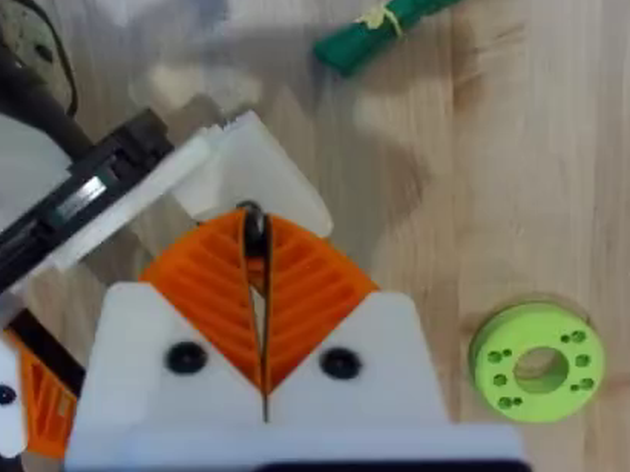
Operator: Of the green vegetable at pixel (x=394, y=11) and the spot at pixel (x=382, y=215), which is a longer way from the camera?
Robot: The spot at pixel (x=382, y=215).
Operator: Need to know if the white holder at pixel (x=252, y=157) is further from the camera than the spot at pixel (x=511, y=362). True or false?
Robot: False.
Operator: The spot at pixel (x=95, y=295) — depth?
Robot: 40.3 cm.
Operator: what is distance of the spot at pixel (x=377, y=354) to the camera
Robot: 14.3 cm.
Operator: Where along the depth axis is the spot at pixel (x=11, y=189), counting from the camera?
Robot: 16.8 cm.
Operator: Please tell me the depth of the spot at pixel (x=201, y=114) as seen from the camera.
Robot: 36.6 cm.
